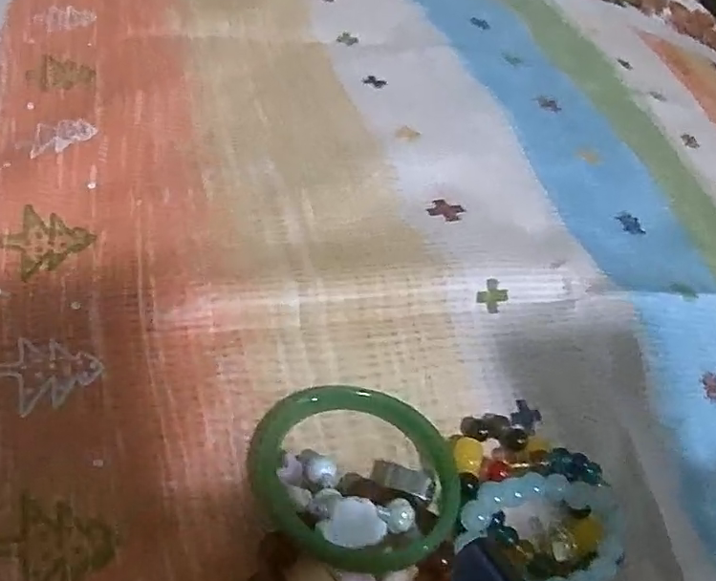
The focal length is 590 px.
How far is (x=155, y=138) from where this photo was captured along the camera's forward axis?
284mm

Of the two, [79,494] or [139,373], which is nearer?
[79,494]

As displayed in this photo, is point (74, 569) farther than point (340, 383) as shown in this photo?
No

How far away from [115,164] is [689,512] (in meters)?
0.33

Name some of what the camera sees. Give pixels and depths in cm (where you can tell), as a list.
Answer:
- green bangle (349,412)
- striped cloth (108,230): 24.1 cm

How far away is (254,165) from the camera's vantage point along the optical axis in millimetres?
290

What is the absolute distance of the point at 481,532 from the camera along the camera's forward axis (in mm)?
203

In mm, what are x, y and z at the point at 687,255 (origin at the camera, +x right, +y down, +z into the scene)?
(229, -32, 360)

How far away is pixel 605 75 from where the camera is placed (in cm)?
50.7

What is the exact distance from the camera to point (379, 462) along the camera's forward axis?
21.2 cm

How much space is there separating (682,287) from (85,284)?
335mm

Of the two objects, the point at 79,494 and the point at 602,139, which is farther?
the point at 602,139

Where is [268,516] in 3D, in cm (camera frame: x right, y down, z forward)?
(-2.9, 7.6, 18.7)

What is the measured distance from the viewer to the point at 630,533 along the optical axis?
226 millimetres

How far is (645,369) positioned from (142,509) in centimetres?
24.5

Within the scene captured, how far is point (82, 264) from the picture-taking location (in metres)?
0.23

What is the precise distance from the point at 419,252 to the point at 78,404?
6.57 inches

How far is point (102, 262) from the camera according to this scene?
23.1 cm
